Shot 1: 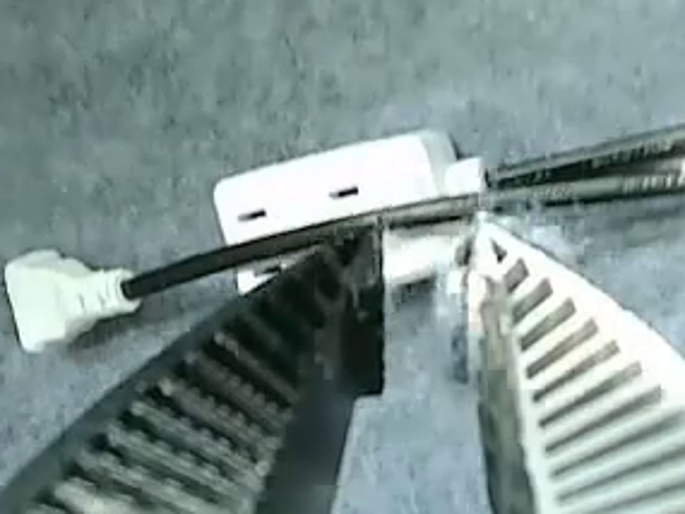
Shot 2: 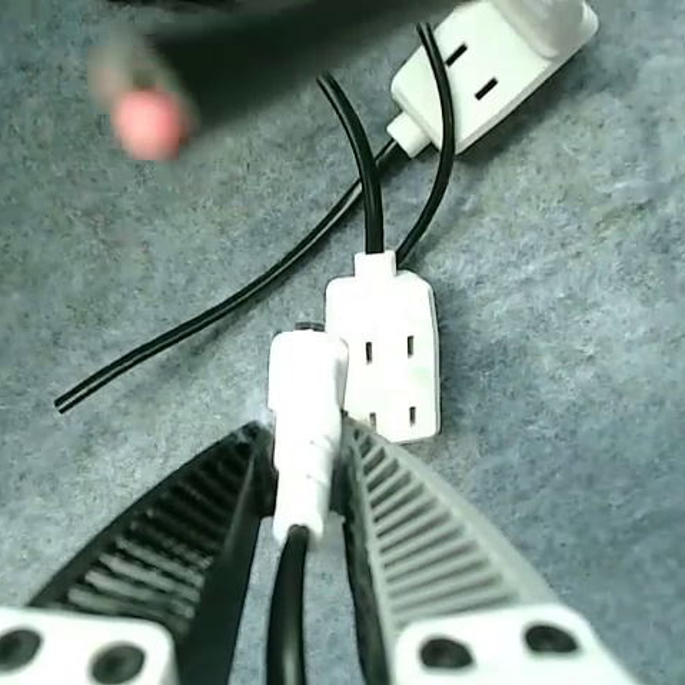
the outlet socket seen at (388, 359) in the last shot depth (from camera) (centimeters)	18.6
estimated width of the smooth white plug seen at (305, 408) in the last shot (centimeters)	1.3
